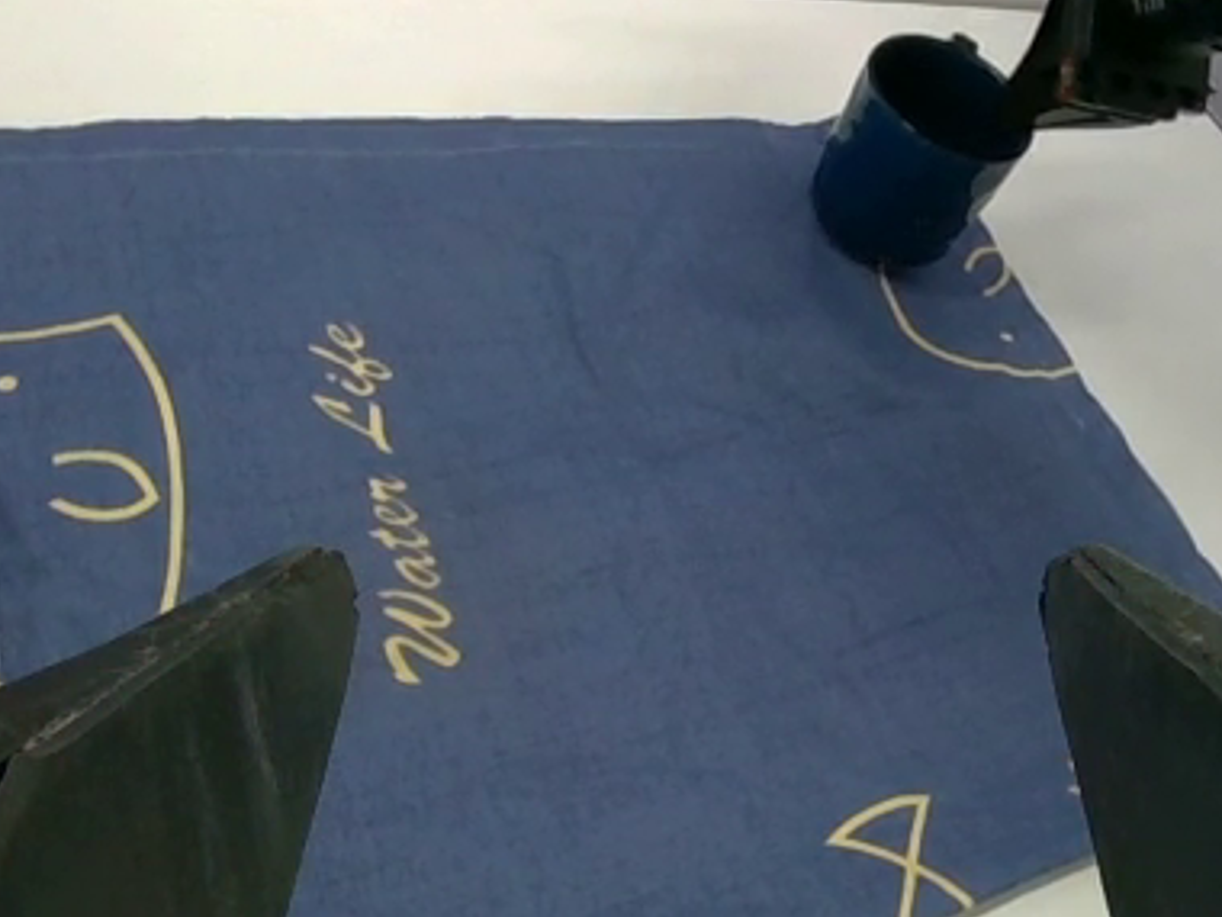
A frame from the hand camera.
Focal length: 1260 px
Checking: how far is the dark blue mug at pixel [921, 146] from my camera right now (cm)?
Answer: 59.1 centimeters
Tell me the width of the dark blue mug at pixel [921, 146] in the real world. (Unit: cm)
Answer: 8.0 centimeters
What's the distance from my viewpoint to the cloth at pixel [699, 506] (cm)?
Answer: 52.2 centimeters
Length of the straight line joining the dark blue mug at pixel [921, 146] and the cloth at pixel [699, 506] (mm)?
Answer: 205 millimeters
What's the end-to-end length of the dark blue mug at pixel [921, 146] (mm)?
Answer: 117 millimeters
